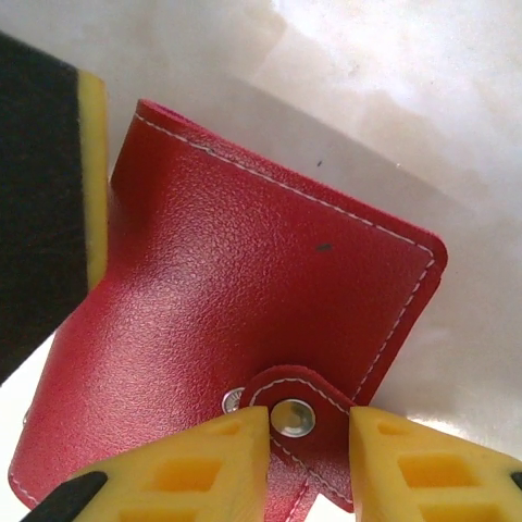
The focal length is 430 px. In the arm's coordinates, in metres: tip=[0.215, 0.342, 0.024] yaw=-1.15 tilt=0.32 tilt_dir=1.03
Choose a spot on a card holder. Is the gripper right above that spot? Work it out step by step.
Card holder: at (252, 284)
Where the gripper would land: (309, 426)
Offset right in the image ≈ -0.013 m
Offset up in the image ≈ 0.031 m
Image right, in the arm's axes = (cos(yaw), sin(yaw)) = (cos(-1.15), sin(-1.15)) = (0.408, -0.913)
Image up, in the arm's axes = (-sin(yaw), cos(yaw)) = (0.913, 0.408)
Move = offset right × image right + offset up × image up = -0.013 × (0.408, -0.913) + 0.031 × (0.913, 0.408) = (0.023, 0.025) m
New position = tip + move = (0.215, 0.342) + (0.023, 0.025) = (0.238, 0.367) m
Length of the move = √(0.023² + 0.025²) = 0.034 m
Lined up (within 0.02 m)? 0.034 ≥ 0.02, so no
